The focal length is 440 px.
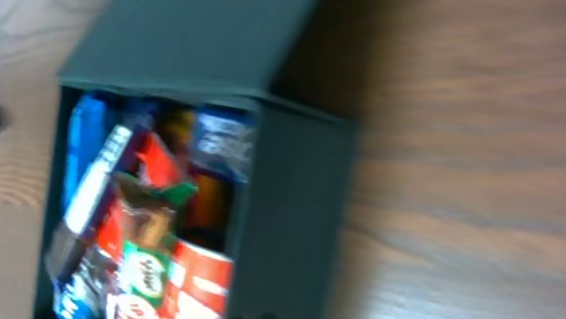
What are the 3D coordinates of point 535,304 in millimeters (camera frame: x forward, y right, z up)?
(182, 102, -59)

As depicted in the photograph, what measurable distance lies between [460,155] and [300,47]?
0.376 feet

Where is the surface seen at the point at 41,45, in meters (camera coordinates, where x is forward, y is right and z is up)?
(0.521, -0.299, 0.141)

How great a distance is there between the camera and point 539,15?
0.193m

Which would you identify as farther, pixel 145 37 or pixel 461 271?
pixel 145 37

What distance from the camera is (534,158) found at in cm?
18.8

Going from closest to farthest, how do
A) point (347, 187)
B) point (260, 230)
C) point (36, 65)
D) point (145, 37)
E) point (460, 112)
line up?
point (260, 230) < point (460, 112) < point (347, 187) < point (145, 37) < point (36, 65)

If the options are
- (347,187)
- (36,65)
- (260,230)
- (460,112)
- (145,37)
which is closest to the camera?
(260,230)

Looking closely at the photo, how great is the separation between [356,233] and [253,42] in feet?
0.367

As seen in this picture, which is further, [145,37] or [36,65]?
[36,65]

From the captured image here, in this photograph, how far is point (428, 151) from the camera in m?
0.216

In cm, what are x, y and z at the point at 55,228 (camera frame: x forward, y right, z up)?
(29.6, -16.2, -4.9)

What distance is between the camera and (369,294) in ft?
0.744

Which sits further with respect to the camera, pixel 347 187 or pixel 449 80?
pixel 347 187

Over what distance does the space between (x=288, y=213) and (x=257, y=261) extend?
0.086 ft

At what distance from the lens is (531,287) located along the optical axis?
0.184 metres

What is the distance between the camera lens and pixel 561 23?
0.188 metres

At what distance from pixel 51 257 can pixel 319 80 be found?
0.204 meters

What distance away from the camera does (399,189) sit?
222mm

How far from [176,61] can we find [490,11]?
0.147 m

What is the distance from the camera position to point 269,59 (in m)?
0.181

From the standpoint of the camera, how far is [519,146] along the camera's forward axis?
192 millimetres
